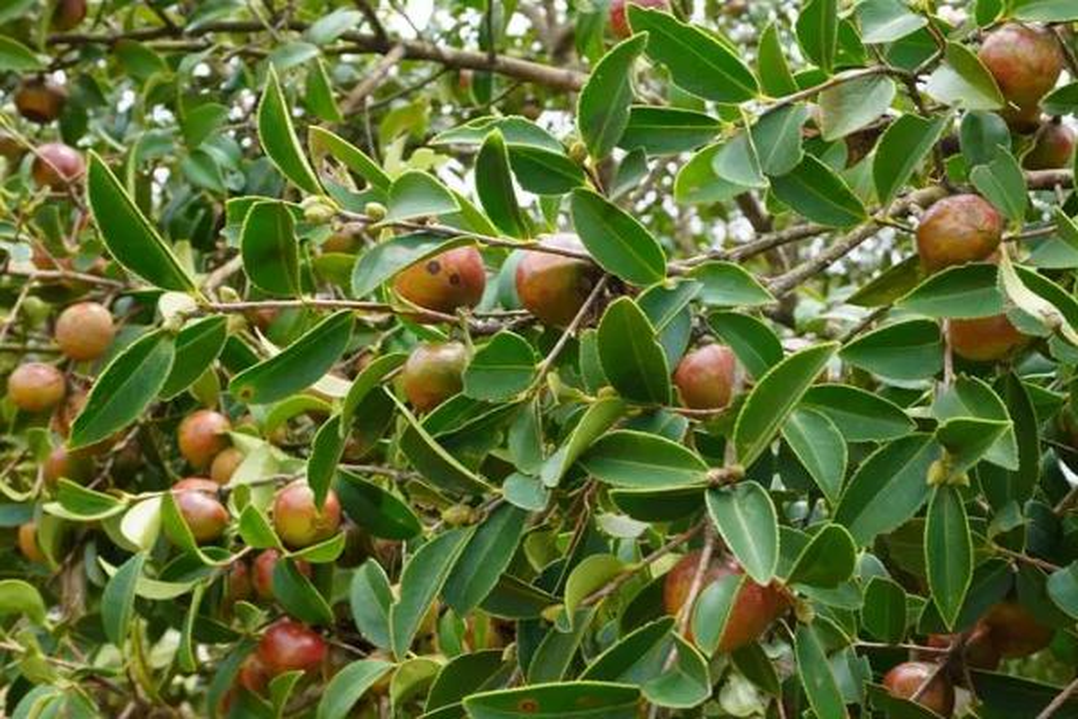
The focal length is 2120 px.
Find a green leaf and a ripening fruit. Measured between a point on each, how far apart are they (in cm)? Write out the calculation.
Green leaf: pixel (949, 552), depth ≈ 74.3 cm
Ripening fruit: pixel (744, 604), depth ≈ 74.1 cm
Offset in the image plane ≈ 7.4 cm
Depth offset = 74.3 − 74.1 = 0.2 cm
Straight-line distance = √(offset in the image plane² + depth offset²) = √(7.4² + 0.2²) = 7.4 cm
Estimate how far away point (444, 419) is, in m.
0.804
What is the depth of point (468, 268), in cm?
83.8
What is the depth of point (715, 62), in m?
0.812
